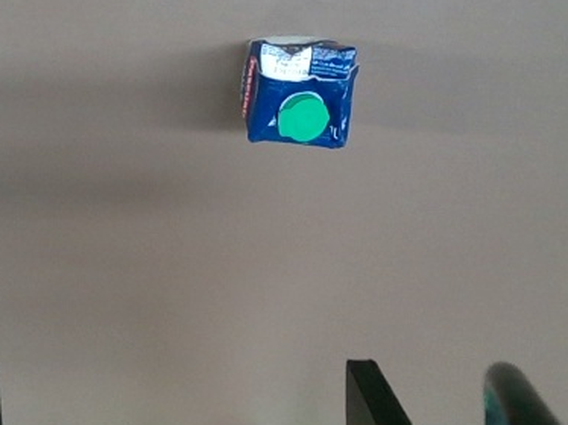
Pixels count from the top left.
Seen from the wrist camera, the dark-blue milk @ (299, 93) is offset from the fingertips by 7.0 centimeters to the right.
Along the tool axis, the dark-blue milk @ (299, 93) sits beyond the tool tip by 22.7 centimeters.
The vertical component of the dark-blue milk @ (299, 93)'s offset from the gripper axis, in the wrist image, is 7.5 centimeters up.
